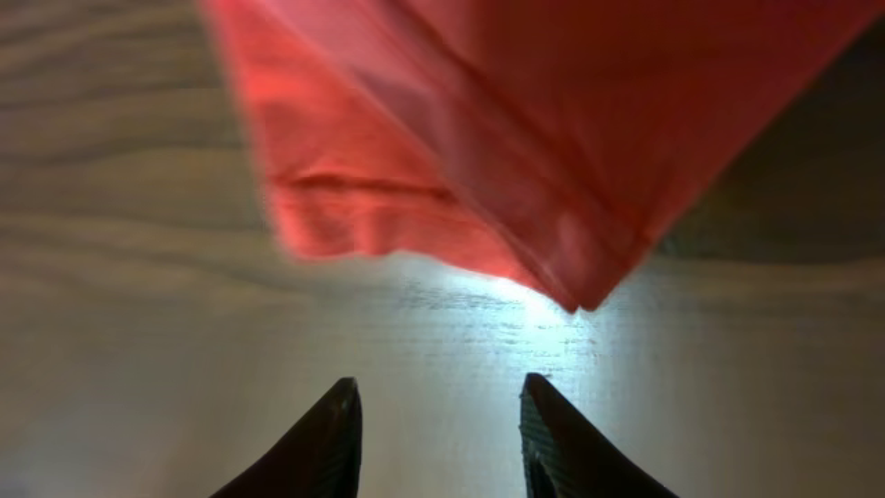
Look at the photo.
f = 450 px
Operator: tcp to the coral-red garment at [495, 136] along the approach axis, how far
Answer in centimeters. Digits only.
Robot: 1.8
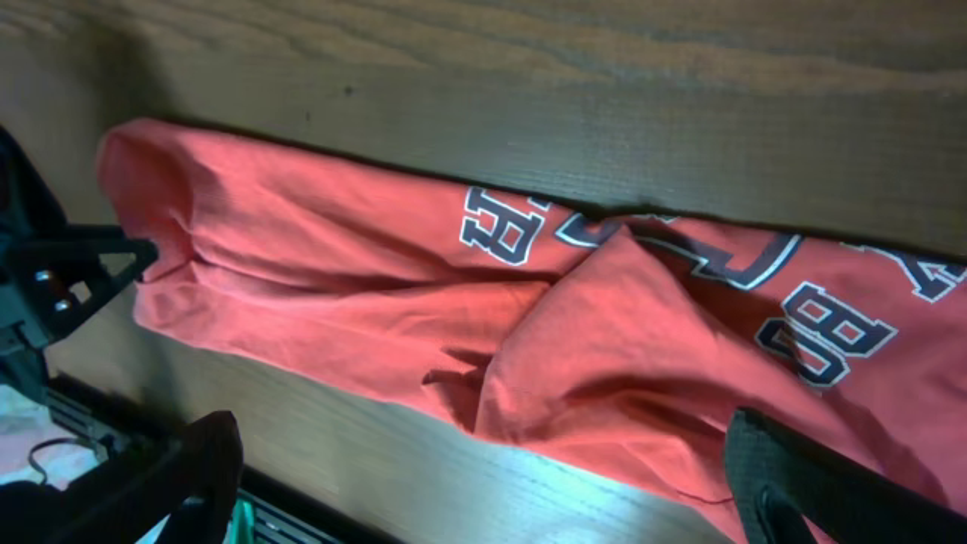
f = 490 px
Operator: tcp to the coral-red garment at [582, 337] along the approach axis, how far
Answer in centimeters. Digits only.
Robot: 14.6
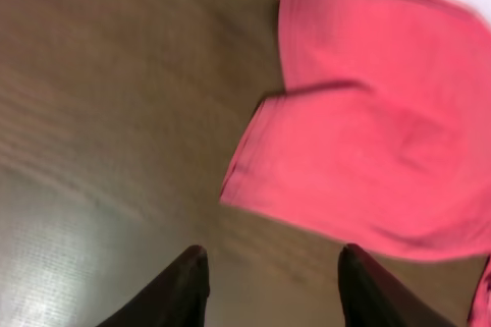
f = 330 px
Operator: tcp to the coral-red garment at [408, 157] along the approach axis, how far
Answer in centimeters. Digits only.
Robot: 31.0
